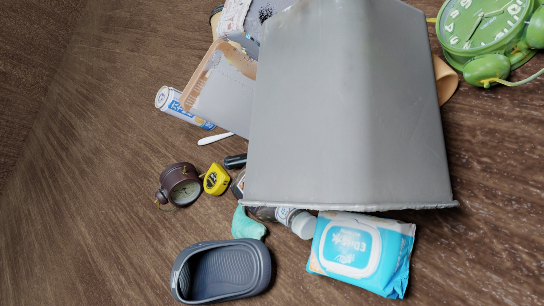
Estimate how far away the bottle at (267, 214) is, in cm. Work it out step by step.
Edge pixels: (233, 179), (313, 237)
Physical span across the line of sight ≈ 15.6 cm
Span in pixels = √((313 - 233)² + (237 - 179)²) = 99 px
Focal length ≈ 390 px
Distance = focal length × physical span / span in pixels = 390 × 15.6 / 99 = 61.5 cm
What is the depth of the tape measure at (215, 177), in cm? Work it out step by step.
Edge pixels: (223, 167), (206, 192)
Physical span across the line of sight ≈ 6.1 cm
Span in pixels = √((223 - 206)² + (192 - 167)²) = 30 px
Distance = focal length × physical span / span in pixels = 390 × 6.1 / 30 = 79.3 cm
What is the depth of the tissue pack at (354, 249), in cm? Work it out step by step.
Edge pixels: (312, 241), (410, 263)
Physical span across the line of sight ≈ 12.5 cm
Span in pixels = √((410 - 312)² + (263 - 241)²) = 100 px
Distance = focal length × physical span / span in pixels = 390 × 12.5 / 100 = 48.8 cm
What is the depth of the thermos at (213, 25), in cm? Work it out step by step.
Edge pixels: (219, 5), (243, 54)
Physical span across the line of sight ≈ 11.9 cm
Span in pixels = √((243 - 219)² + (54 - 5)²) = 55 px
Distance = focal length × physical span / span in pixels = 390 × 11.9 / 55 = 84.4 cm
